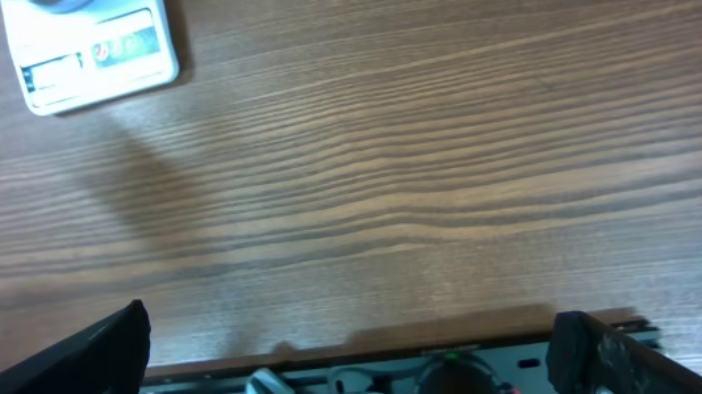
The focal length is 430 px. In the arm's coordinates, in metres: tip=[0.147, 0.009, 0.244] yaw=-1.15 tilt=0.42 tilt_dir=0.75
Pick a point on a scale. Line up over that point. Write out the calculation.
Scale: pixel (90, 42)
Spot straight below the gripper: (403, 208)
Gap right in the picture: about -0.272 m
Gap up in the picture: about 0.141 m
Picture right, in the arm's axes = (cos(yaw), sin(yaw)) = (cos(-1.15), sin(-1.15)) = (0.408, -0.913)
Picture up, in the arm's axes = (-sin(yaw), cos(yaw)) = (0.913, 0.408)
Move = gap right * picture right + gap up * picture up = -0.272 * (0.408, -0.913) + 0.141 * (0.913, 0.408) = (0.018, 0.306) m
Goal = tip + move = (0.147, 0.009) + (0.018, 0.306) = (0.165, 0.315) m
Distance to move = sqrt(0.018^2 + 0.306^2) = 0.307 m
Lined up to begin with (within 0.02 m)? 0.307 >= 0.02, so no
